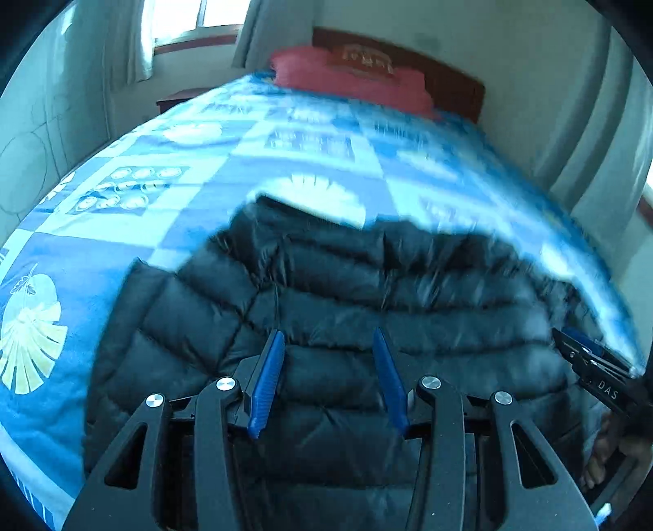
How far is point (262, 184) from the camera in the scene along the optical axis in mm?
291

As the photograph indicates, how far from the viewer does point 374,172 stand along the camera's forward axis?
38.0 cm

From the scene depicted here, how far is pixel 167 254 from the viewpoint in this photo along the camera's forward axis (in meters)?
0.186

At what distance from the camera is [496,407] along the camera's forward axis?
0.176 ft

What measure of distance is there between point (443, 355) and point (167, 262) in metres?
0.220

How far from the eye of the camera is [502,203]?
17.80 inches

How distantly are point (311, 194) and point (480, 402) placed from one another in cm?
28.1

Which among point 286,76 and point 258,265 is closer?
point 258,265

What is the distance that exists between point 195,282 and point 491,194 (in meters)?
0.589

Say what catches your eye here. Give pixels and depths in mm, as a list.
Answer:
- blue patterned cover [212,163]: 312 mm
- black quilted puffer jacket [367,310]: 151 mm

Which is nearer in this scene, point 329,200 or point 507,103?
point 329,200

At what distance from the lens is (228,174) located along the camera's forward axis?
0.967 feet

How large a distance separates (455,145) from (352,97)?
50.0 cm

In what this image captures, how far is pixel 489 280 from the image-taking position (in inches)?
6.51

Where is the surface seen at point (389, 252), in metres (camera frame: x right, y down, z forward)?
(0.041, -0.014, 0.171)

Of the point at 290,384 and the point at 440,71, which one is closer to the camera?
the point at 290,384

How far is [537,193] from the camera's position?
68.4 centimetres

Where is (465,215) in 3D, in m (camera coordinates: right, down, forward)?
(0.222, -0.093, 0.359)
